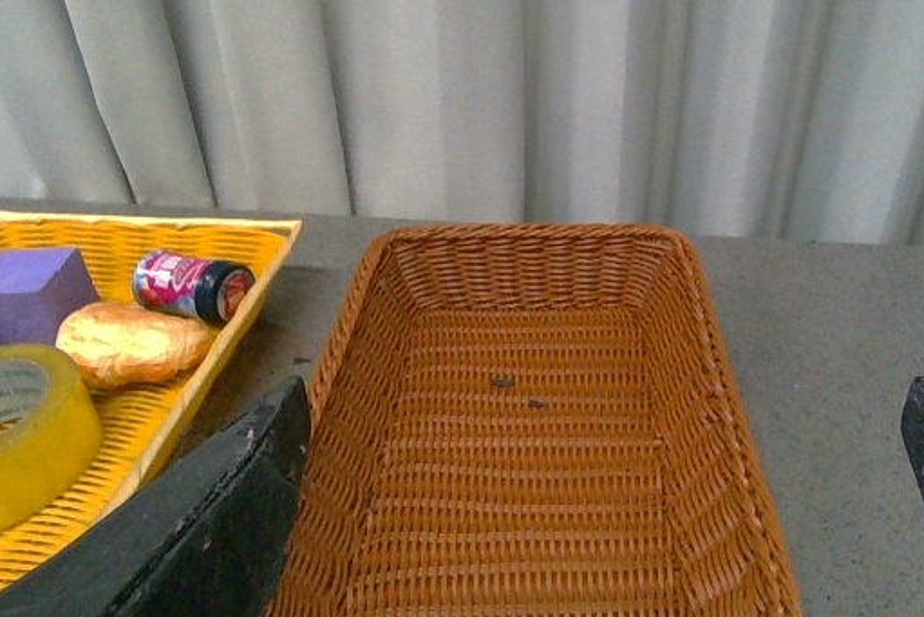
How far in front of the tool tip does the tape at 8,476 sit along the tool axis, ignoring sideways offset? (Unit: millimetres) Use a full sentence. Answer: The tape at 8,476 lies ahead of the gripper tips, along the gripper axis, by 192 millimetres.
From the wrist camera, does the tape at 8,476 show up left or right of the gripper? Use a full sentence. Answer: The side of the gripper that the tape at 8,476 is on is the left.
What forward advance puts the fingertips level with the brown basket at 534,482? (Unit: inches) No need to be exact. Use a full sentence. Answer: The along-axis distance from the fingertips to the brown basket at 534,482 works out to 8 inches.
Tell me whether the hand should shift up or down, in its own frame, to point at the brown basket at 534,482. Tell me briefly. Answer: Move the gripper down.
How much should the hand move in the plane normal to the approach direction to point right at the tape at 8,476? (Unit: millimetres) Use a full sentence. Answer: The gripper should go 293 millimetres to the left and 238 millimetres down.
